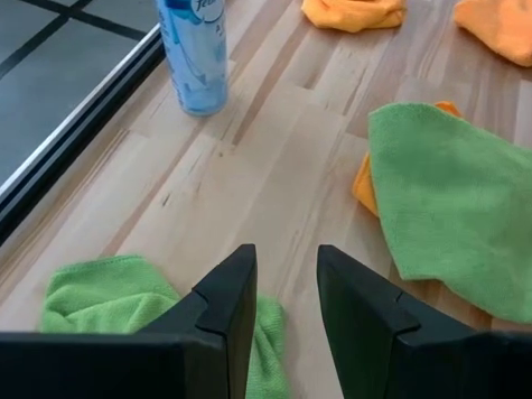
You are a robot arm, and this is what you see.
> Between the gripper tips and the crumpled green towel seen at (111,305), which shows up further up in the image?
the gripper tips
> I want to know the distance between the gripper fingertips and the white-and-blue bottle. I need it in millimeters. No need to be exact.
274
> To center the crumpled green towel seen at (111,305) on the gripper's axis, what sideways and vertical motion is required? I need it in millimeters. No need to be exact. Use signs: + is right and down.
(-122, 113)
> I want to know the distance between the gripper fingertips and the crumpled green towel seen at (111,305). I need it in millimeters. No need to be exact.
214
